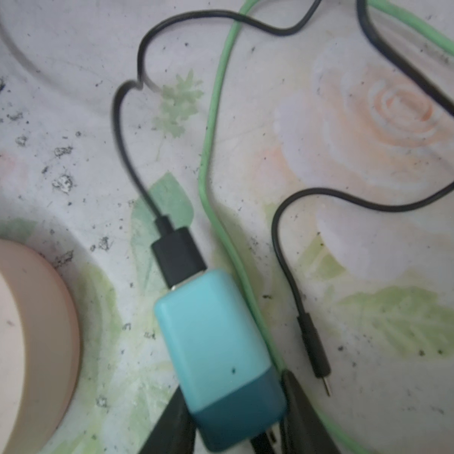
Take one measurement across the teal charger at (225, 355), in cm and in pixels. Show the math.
Actual size ≈ 2.6 cm
Edges: (177, 377), (262, 339)
Size in pixels = √((262 − 177)² + (377 − 339)²) = 93 px
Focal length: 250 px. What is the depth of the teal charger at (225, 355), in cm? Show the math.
Depth = focal length × actual size / size in pixels = 250 × 2.6 / 93 = 7.0 cm
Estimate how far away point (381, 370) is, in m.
0.107
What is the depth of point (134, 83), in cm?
13.3
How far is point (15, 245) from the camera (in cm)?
11.7
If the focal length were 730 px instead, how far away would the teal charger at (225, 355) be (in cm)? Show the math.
Depth = focal length × actual size / size in pixels = 730 × 2.6 / 93 = 20.4 cm
